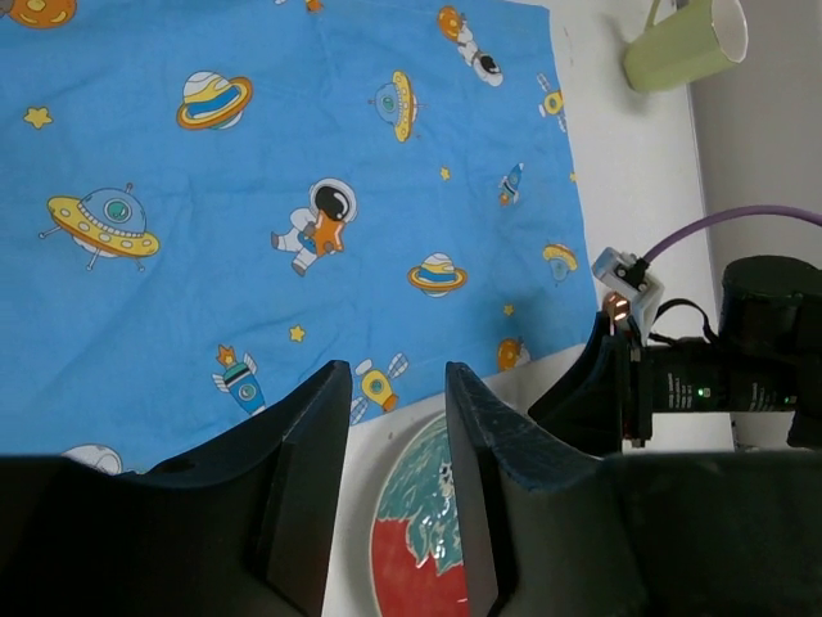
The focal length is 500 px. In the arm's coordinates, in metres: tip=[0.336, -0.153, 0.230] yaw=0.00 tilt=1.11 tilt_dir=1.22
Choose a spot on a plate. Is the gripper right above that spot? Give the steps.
Plate: at (418, 572)
Where the gripper would land: (221, 372)
Error right in the image ~ 0.153 m
Error up in the image ~ -0.159 m
Image right, in the arm's axes = (cos(yaw), sin(yaw)) = (cos(0.00), sin(0.00)) = (1.000, 0.000)
Image up, in the arm's axes = (-sin(yaw), cos(yaw)) = (0.000, 1.000)
Move = error right * image right + error up * image up = 0.153 * (1.000, 0.000) + (-0.159) * (0.000, 1.000) = (0.153, -0.159) m
Goal = tip + move = (0.336, -0.153) + (0.153, -0.159) = (0.489, -0.312) m
Distance to move = sqrt(0.153**2 + (-0.159)**2) = 0.221 m
Lined up (within 0.02 m)? 0.221 >= 0.02, so no
